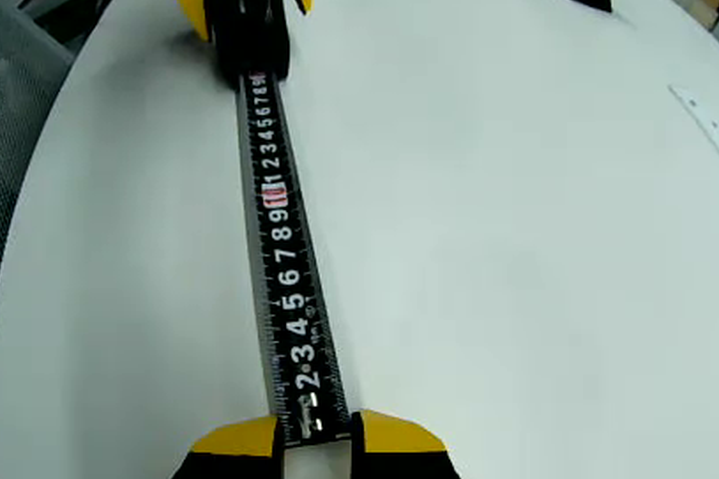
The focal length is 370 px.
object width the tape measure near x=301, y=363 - 2.5 centimeters.
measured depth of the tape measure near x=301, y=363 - 12.4 centimeters.
